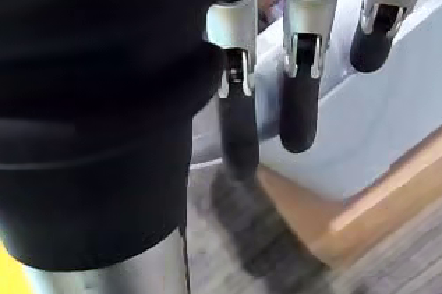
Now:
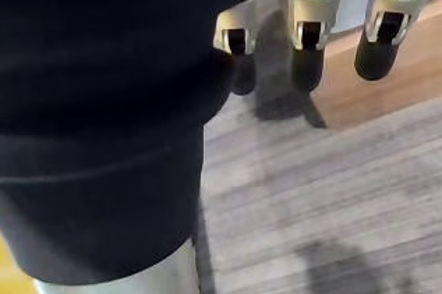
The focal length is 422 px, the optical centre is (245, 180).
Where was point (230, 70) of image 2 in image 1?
on the gripper
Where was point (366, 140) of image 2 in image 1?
[382, 271]
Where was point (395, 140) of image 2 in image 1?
[412, 263]
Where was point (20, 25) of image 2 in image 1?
on the gripper
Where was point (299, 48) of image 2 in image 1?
on the gripper
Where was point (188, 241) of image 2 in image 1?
on the gripper
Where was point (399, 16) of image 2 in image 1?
on the gripper
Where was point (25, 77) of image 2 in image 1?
on the gripper
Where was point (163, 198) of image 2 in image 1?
on the gripper
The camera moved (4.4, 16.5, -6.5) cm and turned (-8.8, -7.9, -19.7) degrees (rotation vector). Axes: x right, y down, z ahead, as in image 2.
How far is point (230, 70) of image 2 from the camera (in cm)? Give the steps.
Match in image 1: it moves with the camera, so can't triangulate
Depth ≈ 7.0 cm
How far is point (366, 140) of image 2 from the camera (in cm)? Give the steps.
Match in image 1: (382, 271)
Lens distortion: small
Corrected for the turn = (382, 271) rotated by (8.8, 7.9, 19.7) degrees = (414, 260)
Disparity in y = 260 − 140 = 120 px
Pixels from centre = 260 − 180 = 80 px
Depth = (focal length × move down − pixels from centre × move ahead) ÷ disparity = (422 × 16.5 − 80 × (-6.5)) ÷ 120 = (6963 − (-520)) ÷ 120 = 7483 ÷ 120 = 62.4 cm
